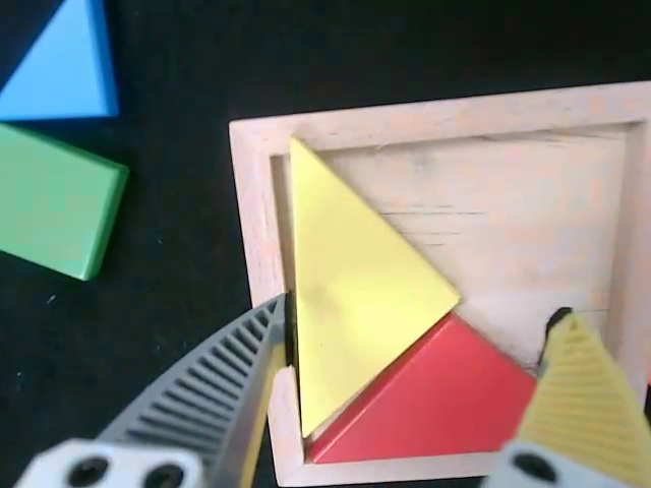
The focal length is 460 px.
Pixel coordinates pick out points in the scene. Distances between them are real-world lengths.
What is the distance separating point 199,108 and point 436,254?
0.079 meters

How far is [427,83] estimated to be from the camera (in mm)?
124

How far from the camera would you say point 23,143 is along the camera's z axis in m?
0.121

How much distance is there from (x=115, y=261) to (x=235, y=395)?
70 mm

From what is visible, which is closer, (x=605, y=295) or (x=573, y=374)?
(x=573, y=374)

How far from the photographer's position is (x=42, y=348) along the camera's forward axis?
0.146 m

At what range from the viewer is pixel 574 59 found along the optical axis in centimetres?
12.1

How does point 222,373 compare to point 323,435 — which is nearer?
point 222,373

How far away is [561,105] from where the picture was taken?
0.404ft

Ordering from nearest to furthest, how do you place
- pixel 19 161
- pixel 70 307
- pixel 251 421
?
pixel 251 421, pixel 19 161, pixel 70 307

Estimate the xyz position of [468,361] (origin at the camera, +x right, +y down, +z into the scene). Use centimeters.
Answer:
(4.6, 3.7, 13.9)

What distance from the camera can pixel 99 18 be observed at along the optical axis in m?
0.118

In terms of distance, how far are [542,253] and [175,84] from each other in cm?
11.4

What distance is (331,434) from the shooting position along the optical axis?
0.149m

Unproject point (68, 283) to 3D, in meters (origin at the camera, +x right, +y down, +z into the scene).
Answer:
(-0.074, 0.013, 0.140)

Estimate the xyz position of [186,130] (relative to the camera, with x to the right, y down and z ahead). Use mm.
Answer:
(-35, -30, 128)

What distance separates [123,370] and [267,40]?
0.109 m

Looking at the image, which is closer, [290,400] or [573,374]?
[573,374]

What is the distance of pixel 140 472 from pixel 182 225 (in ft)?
0.256

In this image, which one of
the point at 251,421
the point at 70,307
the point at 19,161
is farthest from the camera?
the point at 70,307

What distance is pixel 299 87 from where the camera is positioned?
12.5cm

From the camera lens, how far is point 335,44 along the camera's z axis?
12.2 cm

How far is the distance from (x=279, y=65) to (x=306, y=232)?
0.045m
